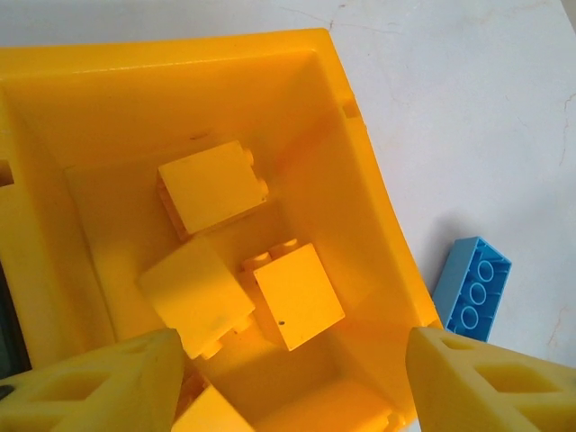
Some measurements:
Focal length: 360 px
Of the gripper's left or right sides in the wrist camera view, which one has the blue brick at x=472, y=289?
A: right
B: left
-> A
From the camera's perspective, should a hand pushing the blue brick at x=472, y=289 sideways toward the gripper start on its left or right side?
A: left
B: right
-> B
